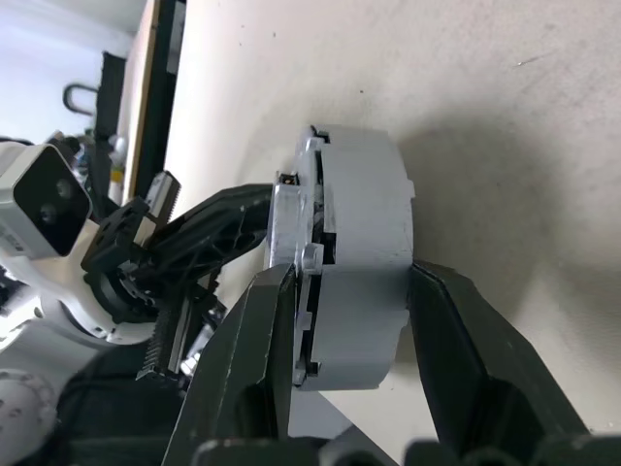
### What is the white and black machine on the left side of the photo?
It looks like a robot arm with a gripper on its end.

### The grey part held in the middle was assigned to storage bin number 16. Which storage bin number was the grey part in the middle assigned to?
Bin number 16

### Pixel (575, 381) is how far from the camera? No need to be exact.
9 centimetres

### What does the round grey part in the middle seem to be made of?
Metal or grey plastic

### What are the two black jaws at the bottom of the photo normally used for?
They are used for gripping and holding objects.

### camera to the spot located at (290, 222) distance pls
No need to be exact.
10 centimetres

